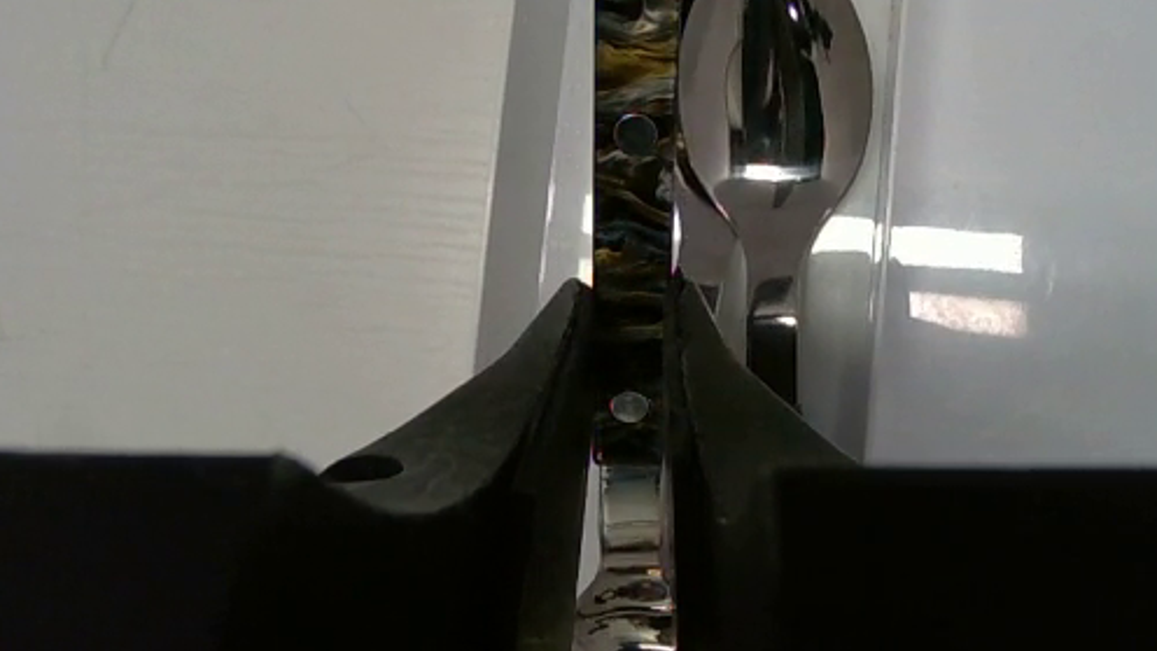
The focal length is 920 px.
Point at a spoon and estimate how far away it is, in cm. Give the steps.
Location: (775, 59)
Opposite edges: (689, 164), (859, 164)
Span in the image = 859 - 689 = 170 px
Real span: about 3.6 cm
Depth = focal length * real span / span in the image = 920 * 3.6 / 170 = 19.5 cm
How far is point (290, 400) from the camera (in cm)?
22.6
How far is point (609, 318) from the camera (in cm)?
13.2
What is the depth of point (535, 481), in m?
0.078
